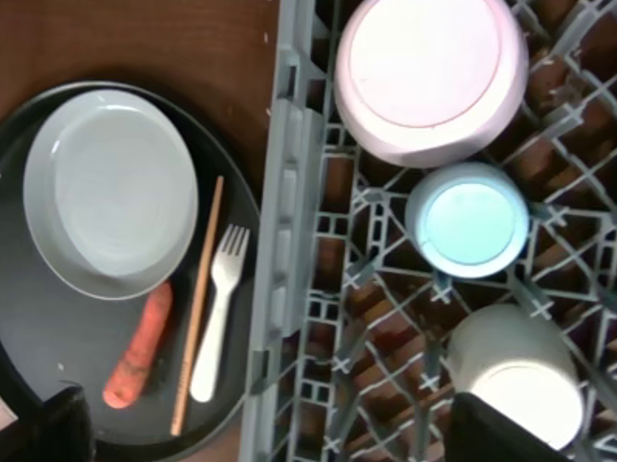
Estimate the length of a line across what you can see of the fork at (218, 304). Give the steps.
True size ≈ 15.9 cm
Edges: (197, 399), (236, 225)
Apparent size = √((236 − 197)² + (399 − 225)²) = 178 px
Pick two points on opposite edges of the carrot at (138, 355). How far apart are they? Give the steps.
True size ≈ 12.0 cm
Edges: (114, 406), (171, 288)
Apparent size = √((171 − 114)² + (406 − 288)²) = 131 px
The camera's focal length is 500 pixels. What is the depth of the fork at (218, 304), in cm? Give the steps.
Depth = focal length × true size / apparent size = 500 × 15.9 / 178 = 44.7 cm
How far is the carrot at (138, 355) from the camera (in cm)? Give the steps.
Depth = focal length × true size / apparent size = 500 × 12.0 / 131 = 45.8 cm
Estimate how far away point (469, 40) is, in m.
0.27
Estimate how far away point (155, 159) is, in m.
0.45
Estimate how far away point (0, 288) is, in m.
0.53
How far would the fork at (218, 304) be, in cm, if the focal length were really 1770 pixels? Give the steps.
Depth = focal length × true size / apparent size = 1770 × 15.9 / 178 = 158.1 cm
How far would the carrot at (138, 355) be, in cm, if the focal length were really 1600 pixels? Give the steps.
Depth = focal length × true size / apparent size = 1600 × 12.0 / 131 = 146.6 cm
